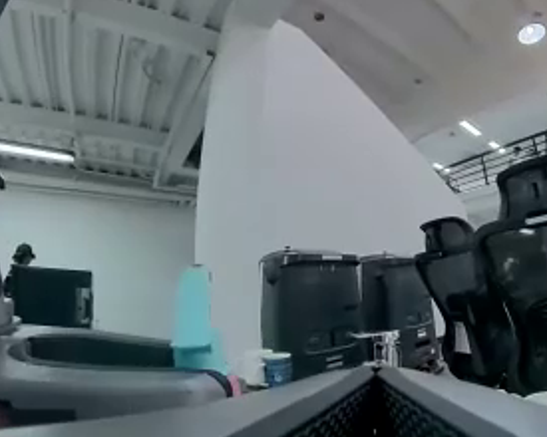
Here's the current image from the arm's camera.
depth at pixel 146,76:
2.60 meters
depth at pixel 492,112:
5.89 meters
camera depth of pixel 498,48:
4.59 meters
